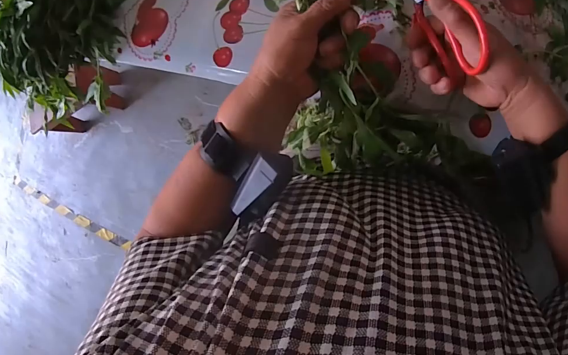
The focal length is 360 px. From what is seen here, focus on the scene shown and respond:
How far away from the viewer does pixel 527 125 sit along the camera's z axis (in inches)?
10.50

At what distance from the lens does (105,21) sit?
0.444m

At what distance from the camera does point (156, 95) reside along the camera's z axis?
4.551ft

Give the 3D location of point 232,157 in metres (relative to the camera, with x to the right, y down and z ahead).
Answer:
(-0.048, -0.019, 0.333)

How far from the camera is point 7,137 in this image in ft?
6.160

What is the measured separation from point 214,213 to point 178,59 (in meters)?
0.214

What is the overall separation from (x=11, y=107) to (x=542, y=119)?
9.010ft

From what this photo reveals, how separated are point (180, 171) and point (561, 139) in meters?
0.370

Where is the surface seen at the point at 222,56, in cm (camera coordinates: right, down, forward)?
(-7.4, -14.6, 41.0)

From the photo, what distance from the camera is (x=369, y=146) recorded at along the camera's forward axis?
13.66 inches

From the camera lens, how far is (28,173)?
1.732 metres

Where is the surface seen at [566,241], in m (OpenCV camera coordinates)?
(0.269, 0.061, 0.260)

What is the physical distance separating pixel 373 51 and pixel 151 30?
0.298 m

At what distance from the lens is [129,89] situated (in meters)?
1.474

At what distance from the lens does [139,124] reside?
4.505ft

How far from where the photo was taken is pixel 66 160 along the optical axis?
61.58 inches
